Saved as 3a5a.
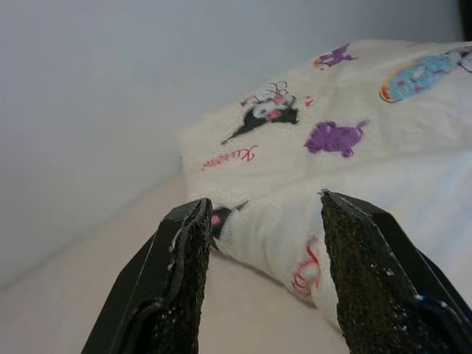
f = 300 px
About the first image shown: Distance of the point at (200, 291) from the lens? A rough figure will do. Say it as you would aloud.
nine centimetres

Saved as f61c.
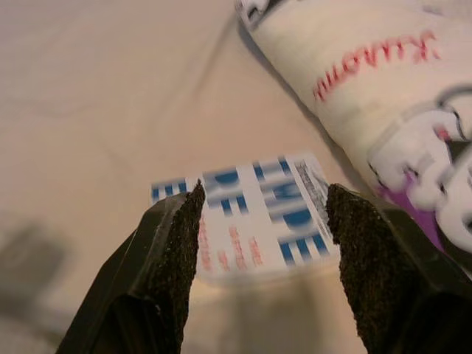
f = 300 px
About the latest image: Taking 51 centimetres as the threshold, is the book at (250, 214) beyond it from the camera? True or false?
false

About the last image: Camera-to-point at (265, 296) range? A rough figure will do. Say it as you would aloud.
twenty-nine centimetres

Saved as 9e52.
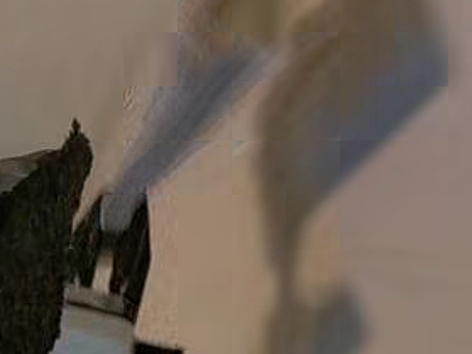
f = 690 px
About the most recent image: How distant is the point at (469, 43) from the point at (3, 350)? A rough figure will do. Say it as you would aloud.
twenty-three centimetres

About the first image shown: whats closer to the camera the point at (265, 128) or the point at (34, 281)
the point at (265, 128)

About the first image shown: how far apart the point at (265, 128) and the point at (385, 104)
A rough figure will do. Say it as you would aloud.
twenty-six centimetres

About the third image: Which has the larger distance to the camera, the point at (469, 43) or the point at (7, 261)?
the point at (469, 43)

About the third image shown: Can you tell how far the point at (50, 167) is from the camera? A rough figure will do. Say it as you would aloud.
nine centimetres

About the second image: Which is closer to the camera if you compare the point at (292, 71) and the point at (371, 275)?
the point at (371, 275)

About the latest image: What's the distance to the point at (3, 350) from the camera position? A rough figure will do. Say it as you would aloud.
seven centimetres

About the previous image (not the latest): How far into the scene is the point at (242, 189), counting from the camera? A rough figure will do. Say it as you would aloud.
thirty-five centimetres

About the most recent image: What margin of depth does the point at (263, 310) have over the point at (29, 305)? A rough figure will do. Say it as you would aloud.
thirty-three centimetres

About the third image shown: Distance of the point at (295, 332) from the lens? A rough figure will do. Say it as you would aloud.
thirty-seven centimetres

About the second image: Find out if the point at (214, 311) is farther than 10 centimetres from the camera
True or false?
true

